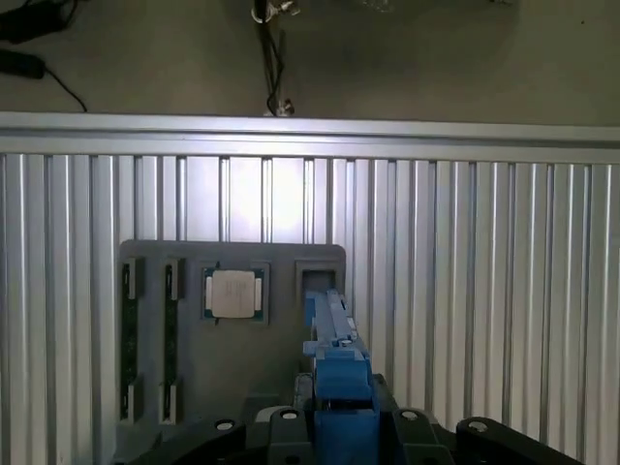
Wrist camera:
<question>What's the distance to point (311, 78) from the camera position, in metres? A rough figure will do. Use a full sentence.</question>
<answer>Along the camera's viewing axis, point (311, 78) is 1.19 m out.</answer>
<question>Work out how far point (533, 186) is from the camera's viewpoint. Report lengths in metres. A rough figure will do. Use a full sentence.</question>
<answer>The distance from the camera to point (533, 186) is 0.38 m.</answer>
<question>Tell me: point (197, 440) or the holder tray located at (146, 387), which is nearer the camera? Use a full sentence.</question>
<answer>Comparing point (197, 440) with the holder tray located at (146, 387), the nearer to the camera is point (197, 440).</answer>
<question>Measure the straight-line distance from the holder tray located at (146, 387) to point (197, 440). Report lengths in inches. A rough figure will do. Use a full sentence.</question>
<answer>The 3D distance between the holder tray located at (146, 387) and point (197, 440) comes to 12 in.</answer>
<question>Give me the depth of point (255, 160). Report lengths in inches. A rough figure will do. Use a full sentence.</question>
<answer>In this image, the depth of point (255, 160) is roughly 14 in.</answer>
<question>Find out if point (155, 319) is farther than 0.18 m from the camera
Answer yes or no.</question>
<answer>Yes.</answer>
